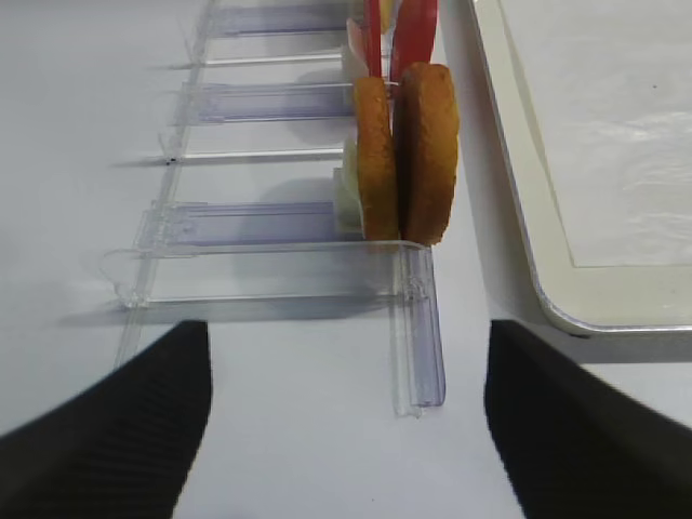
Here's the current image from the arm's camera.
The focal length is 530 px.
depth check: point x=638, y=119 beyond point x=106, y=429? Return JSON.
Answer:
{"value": true}
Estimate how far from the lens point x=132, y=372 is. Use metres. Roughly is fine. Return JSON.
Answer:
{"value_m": 0.09}
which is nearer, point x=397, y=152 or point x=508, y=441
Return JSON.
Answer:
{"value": "point x=508, y=441"}
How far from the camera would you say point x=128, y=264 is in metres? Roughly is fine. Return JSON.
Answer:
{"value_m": 0.34}
